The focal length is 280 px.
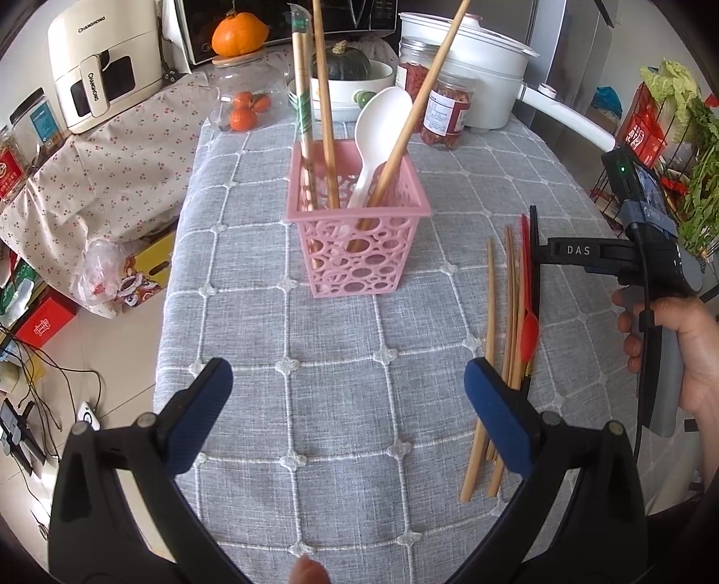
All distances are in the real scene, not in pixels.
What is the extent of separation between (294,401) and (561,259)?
9.03 inches

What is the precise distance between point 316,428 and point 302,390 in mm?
29

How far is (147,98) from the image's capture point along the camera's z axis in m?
0.32

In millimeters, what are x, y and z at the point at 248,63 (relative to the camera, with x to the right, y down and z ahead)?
(-139, -308, 278)

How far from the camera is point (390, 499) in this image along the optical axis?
5.42 inches

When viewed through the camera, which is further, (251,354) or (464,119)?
(464,119)

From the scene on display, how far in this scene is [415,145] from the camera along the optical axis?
33.9cm

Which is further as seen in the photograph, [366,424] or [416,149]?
[416,149]

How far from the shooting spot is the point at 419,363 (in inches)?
7.57

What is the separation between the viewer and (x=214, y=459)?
148mm

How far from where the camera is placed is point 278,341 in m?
0.20

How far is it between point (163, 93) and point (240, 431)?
21.49 inches

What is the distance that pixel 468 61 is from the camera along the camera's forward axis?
0.863 feet

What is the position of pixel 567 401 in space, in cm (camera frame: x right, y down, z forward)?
(18.9, 10.3, 16.4)

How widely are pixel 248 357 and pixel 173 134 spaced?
18.79 inches

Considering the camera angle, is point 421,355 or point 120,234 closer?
point 421,355

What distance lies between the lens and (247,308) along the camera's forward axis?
8.45 inches
